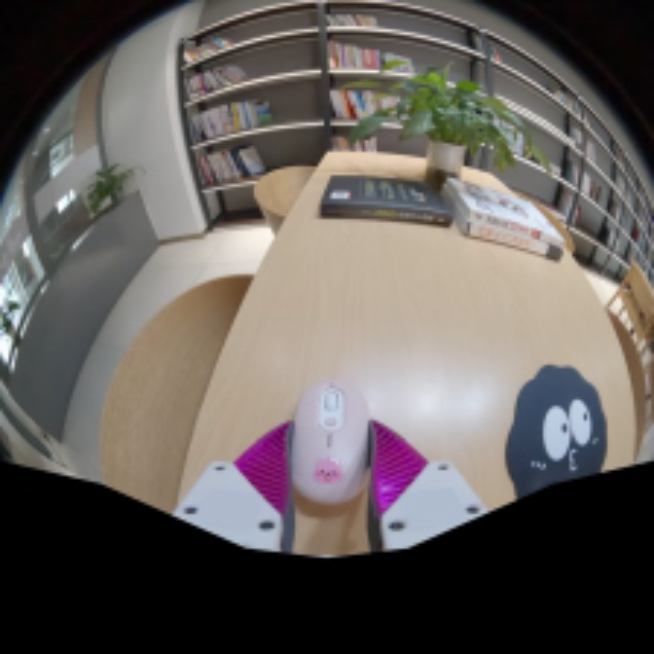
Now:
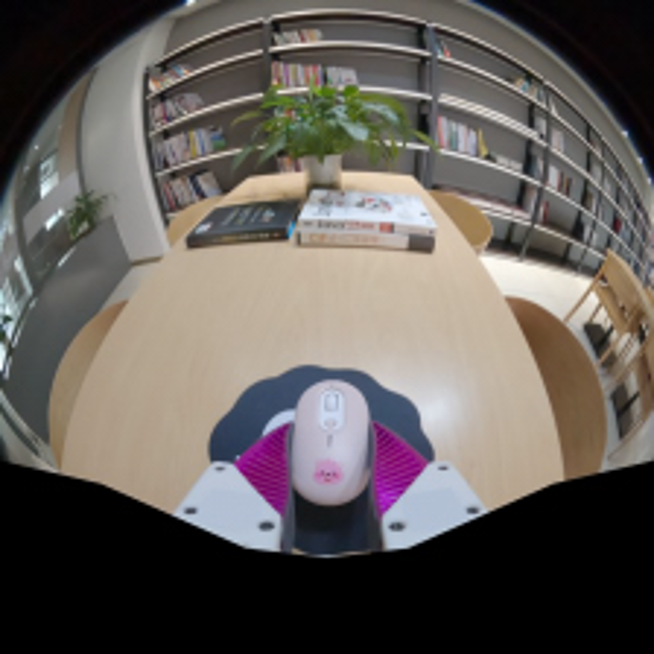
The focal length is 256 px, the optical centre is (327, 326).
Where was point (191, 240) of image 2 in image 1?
[327, 208]
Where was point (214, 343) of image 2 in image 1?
[458, 345]
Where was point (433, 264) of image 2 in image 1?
[564, 273]
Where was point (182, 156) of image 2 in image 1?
[222, 129]
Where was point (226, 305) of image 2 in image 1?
[441, 296]
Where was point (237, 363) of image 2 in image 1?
[496, 368]
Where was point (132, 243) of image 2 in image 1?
[161, 220]
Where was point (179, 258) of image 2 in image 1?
[315, 228]
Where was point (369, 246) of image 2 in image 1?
[521, 248]
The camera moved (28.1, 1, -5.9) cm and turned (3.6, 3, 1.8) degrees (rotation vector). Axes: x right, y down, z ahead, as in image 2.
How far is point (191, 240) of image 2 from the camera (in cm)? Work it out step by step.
In image 1: (327, 208)
Lens distortion: too large to triangulate
Depth by eye ≈ 49.3 cm
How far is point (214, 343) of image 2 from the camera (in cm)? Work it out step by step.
In image 1: (458, 345)
Lens distortion: too large to triangulate
Depth by eye ≈ 31.8 cm
